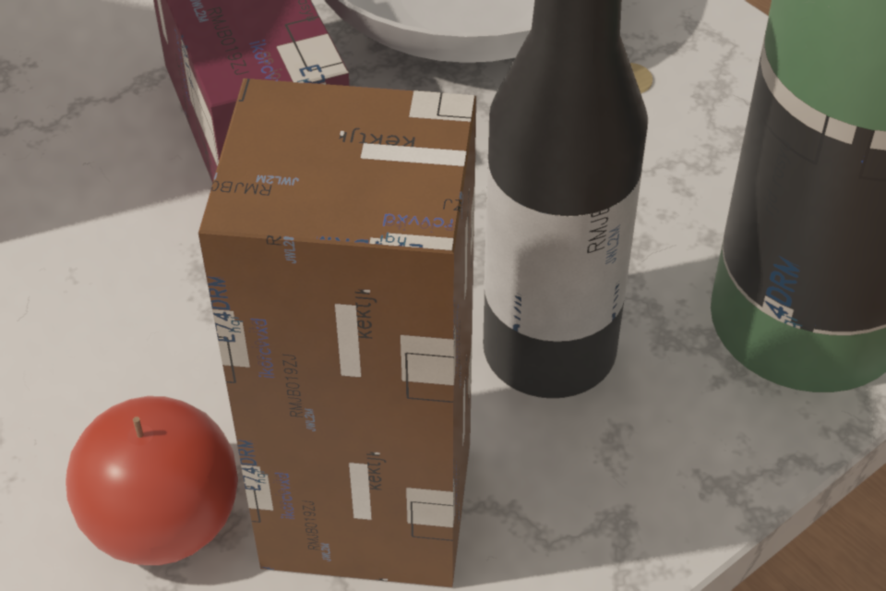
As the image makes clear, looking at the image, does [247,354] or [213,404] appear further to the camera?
[213,404]

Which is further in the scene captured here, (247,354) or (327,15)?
(327,15)

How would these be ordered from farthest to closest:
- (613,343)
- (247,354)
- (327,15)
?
(327,15) → (613,343) → (247,354)

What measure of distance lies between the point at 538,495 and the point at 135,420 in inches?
6.68

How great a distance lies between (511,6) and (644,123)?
278mm

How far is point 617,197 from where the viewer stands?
1.871 feet

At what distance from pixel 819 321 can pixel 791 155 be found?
0.281 ft

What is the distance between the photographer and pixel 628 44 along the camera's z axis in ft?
2.651

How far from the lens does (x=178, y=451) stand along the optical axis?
56.9 cm

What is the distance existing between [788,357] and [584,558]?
0.127 m

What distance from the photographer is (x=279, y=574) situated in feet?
1.972

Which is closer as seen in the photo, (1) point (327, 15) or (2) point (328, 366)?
(2) point (328, 366)

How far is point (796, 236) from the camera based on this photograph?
595 millimetres

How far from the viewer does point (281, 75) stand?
67.5 centimetres

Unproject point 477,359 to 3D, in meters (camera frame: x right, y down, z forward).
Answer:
(0.015, 0.028, 0.671)

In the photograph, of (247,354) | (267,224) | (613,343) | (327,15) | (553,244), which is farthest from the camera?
(327,15)

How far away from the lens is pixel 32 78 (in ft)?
2.598

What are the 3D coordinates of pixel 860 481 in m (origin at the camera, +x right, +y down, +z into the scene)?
(0.182, 0.081, 0.659)

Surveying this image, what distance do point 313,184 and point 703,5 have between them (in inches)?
16.82

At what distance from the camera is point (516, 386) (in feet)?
2.157

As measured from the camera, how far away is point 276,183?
46.4cm

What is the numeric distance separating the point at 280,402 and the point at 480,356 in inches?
6.86

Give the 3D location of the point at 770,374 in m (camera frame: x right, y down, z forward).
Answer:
(0.142, 0.034, 0.659)
